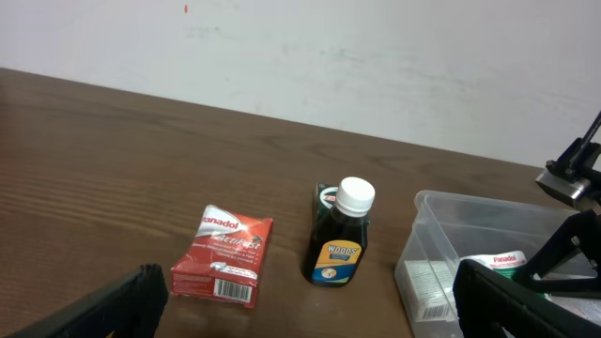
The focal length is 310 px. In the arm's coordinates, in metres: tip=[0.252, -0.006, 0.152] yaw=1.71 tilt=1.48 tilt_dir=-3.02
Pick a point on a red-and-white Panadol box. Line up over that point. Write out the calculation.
Red-and-white Panadol box: at (216, 272)
Going straight down, the gripper lands: below the picture
Offset right in the picture ≈ -0.042 m
Offset up in the picture ≈ 0.103 m
Picture right, in the arm's axes = (cos(yaw), sin(yaw)) = (cos(1.71), sin(1.71)) = (-0.139, 0.990)
Picture up, in the arm's axes = (-sin(yaw), cos(yaw)) = (-0.990, -0.139)
Move = offset right × picture right + offset up × picture up = -0.042 × (-0.139, 0.990) + 0.103 × (-0.990, -0.139) = (-0.096, -0.056) m
New position = tip + move = (0.252, -0.006) + (-0.096, -0.056) = (0.156, -0.062) m
Length of the move = √((-0.096)² + (-0.056)²) = 0.111 m
Lined up before moving (within 0.02 m)? 0.111 ≥ 0.02, so no
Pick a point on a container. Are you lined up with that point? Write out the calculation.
Container: at (466, 225)
Going straight down, the gripper lands: below the picture
Offset right in the picture ≈ 0.192 m
Offset up in the picture ≈ 0.172 m
Picture right, in the arm's axes = (cos(yaw), sin(yaw)) = (cos(1.71), sin(1.71)) = (-0.139, 0.990)
Picture up, in the arm's axes = (-sin(yaw), cos(yaw)) = (-0.990, -0.139)
Move = offset right × picture right + offset up × picture up = 0.192 × (-0.139, 0.990) + 0.172 × (-0.990, -0.139) = (-0.197, 0.166) m
New position = tip + move = (0.252, -0.006) + (-0.197, 0.166) = (0.055, 0.160) m
Length of the move = √((-0.197)² + 0.166²) = 0.258 m
Lined up (within 0.02 m)? 0.258 ≥ 0.02, so no
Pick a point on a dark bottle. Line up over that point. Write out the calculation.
Dark bottle: at (339, 235)
Going straight down, the gripper lands: below the picture
Offset right in the picture ≈ 0.052 m
Offset up in the picture ≈ 0.128 m
Picture right, in the arm's axes = (cos(yaw), sin(yaw)) = (cos(1.71), sin(1.71)) = (-0.139, 0.990)
Picture up, in the arm's axes = (-sin(yaw), cos(yaw)) = (-0.990, -0.139)
Move = offset right × picture right + offset up × picture up = 0.052 × (-0.139, 0.990) + 0.128 × (-0.990, -0.139) = (-0.134, 0.034) m
New position = tip + move = (0.252, -0.006) + (-0.134, 0.034) = (0.118, 0.028) m
Length of the move = √((-0.134)² + 0.034²) = 0.138 m
Lined up before moving (within 0.02 m)? 0.138 ≥ 0.02, so no
